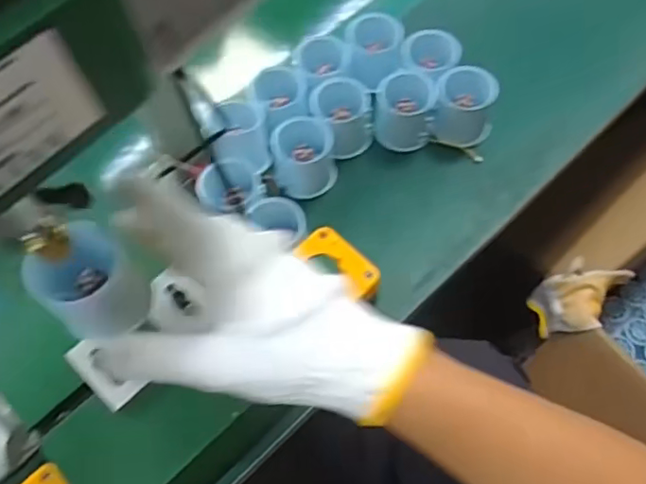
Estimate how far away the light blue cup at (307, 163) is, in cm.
52.4
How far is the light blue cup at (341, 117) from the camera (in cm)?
55.0
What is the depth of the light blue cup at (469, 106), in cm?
55.1
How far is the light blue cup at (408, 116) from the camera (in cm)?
55.0
